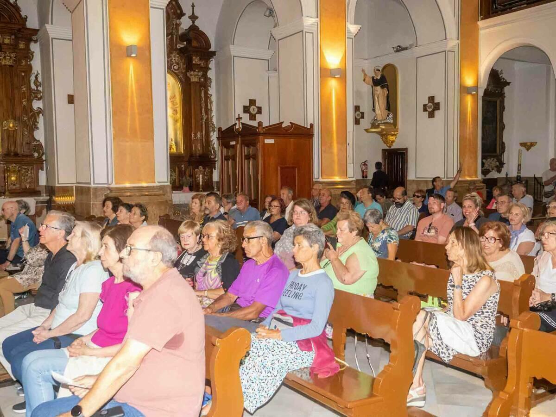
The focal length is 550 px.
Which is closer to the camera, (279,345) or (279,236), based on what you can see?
(279,345)

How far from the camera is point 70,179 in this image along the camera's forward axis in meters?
11.3

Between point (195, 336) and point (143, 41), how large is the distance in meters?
6.92

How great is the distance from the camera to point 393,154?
1424 centimetres

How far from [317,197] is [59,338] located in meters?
6.00

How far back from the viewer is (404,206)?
7.41 metres

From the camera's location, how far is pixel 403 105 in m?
13.8

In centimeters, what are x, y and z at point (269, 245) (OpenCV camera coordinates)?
(-6, 26, 389)

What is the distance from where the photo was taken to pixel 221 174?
1054 cm

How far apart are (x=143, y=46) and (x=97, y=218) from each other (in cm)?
271

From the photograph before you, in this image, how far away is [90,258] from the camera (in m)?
3.63

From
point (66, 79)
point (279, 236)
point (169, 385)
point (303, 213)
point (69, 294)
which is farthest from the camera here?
point (66, 79)

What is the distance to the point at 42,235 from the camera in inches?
158

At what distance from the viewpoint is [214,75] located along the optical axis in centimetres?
1380

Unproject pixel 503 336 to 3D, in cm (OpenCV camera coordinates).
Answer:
(155, 88, 378)

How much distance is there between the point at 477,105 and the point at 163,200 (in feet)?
26.6

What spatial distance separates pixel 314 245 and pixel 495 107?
14.9 metres

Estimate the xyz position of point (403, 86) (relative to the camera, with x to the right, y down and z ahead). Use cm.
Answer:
(312, -304, 1369)

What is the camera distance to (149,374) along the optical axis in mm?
2318

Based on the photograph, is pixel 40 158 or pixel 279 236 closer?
pixel 279 236

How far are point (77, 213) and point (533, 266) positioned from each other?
6.56 meters

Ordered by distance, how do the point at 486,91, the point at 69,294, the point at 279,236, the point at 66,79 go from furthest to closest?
the point at 486,91 → the point at 66,79 → the point at 279,236 → the point at 69,294

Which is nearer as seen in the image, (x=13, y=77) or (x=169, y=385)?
(x=169, y=385)
